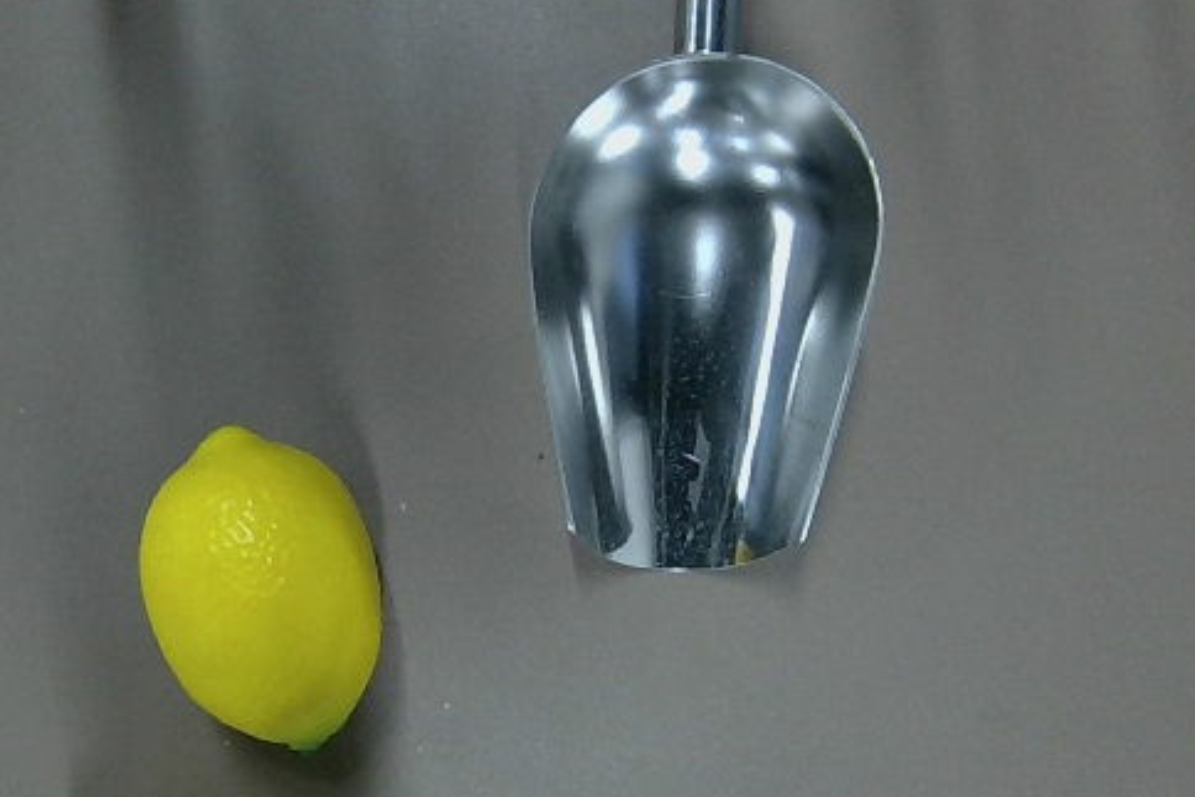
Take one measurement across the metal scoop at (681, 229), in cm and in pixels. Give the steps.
Real size ~ 9.8 cm
Endpoints: (529, 229), (882, 229)
Size in the image = 882 - 529 = 353 px
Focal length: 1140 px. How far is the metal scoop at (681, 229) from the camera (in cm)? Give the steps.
Distance = focal length * real size / size in the image = 1140 * 9.8 / 353 = 31.6 cm
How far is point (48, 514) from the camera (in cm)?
36.4
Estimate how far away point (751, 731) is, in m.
0.35
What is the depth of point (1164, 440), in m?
0.35
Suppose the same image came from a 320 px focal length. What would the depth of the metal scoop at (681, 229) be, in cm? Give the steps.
Distance = focal length * real size / size in the image = 320 * 9.8 / 353 = 8.9 cm
